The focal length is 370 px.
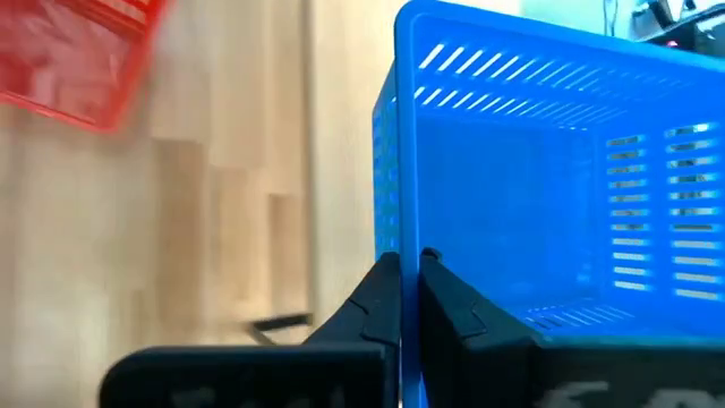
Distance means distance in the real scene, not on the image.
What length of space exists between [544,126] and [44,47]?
339 millimetres

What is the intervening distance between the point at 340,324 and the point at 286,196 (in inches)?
11.69

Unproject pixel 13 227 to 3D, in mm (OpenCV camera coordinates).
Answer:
(-239, 15, 244)

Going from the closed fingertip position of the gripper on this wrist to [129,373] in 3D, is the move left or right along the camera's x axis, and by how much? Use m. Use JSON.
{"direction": "left", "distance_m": 0.033}

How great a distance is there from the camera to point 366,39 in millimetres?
403

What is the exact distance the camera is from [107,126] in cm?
27.2

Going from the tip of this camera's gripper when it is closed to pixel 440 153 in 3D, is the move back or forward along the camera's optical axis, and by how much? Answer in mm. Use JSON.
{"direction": "forward", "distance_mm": 85}

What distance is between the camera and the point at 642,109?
0.630ft

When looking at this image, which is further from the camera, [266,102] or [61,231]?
[266,102]

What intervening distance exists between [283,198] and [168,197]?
0.320ft

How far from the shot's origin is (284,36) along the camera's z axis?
35.2cm

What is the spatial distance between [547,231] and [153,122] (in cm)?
29.8

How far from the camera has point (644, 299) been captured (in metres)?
0.206

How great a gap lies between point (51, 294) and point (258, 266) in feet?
0.479

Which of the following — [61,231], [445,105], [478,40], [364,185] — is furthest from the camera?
[364,185]

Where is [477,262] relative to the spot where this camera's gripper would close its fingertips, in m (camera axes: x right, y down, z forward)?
(0.048, 0.013, 0.090)

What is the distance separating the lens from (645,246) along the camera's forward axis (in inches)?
8.19

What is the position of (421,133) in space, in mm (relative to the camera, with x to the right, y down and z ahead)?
(27, -37, 191)

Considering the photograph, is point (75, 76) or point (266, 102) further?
point (266, 102)

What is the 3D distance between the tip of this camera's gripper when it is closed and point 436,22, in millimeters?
75

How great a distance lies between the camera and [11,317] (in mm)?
243

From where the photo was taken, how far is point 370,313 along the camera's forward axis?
0.223 feet

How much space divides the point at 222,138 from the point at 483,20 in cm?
26.2

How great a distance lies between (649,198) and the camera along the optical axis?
0.207 m

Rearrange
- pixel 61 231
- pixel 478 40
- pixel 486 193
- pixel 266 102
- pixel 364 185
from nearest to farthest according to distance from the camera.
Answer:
pixel 478 40 < pixel 486 193 < pixel 61 231 < pixel 266 102 < pixel 364 185

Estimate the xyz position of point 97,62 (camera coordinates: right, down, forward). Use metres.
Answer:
(-0.203, -0.106, 0.271)

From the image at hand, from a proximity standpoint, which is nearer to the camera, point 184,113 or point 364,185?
point 184,113
